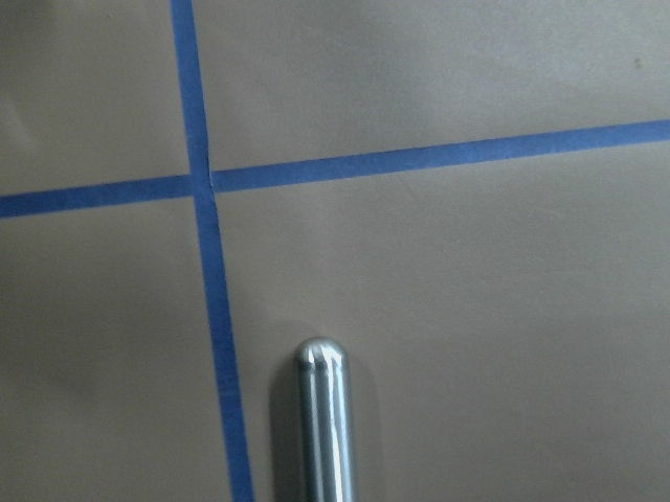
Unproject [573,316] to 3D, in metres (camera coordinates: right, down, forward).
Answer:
(0.107, 0.028, 0.219)

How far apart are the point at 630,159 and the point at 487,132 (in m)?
0.068

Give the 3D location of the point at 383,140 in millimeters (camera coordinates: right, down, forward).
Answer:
(21, -51, 217)

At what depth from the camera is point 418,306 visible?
216 mm

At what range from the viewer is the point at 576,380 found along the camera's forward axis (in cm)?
21.8

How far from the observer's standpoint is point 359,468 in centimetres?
21.2

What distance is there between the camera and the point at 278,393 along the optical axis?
212mm

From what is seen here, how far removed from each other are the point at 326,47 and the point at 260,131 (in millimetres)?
48

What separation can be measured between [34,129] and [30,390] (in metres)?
0.113

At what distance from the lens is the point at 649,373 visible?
0.220m

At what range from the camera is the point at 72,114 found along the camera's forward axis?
8.32 inches

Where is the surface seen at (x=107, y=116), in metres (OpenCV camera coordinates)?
(-0.099, -0.060, 0.212)

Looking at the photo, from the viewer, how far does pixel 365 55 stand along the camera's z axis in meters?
0.218

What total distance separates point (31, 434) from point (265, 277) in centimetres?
12.0

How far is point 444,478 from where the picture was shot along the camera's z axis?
0.214 metres

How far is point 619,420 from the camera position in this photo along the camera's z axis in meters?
0.219

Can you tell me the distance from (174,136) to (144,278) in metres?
0.063

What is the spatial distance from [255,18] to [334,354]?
152 mm
